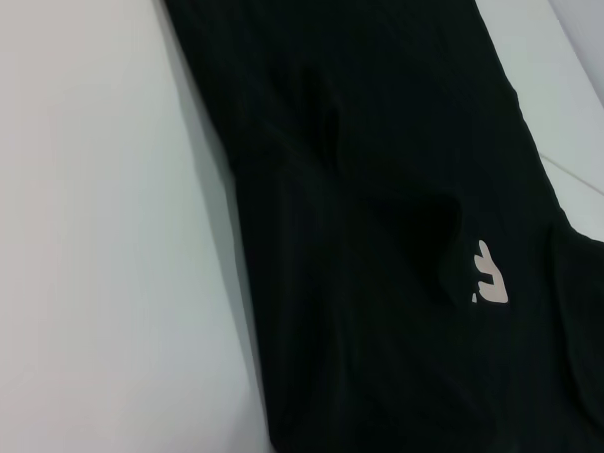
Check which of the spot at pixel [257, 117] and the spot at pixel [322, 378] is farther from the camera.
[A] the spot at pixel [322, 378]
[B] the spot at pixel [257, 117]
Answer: B
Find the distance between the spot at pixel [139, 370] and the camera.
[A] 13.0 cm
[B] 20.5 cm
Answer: B
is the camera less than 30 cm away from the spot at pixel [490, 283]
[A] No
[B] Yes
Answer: A
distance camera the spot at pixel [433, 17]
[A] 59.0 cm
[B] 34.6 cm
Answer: A
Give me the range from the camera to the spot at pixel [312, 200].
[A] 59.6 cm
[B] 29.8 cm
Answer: B
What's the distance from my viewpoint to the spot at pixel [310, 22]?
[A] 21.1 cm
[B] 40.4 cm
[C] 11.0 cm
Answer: B
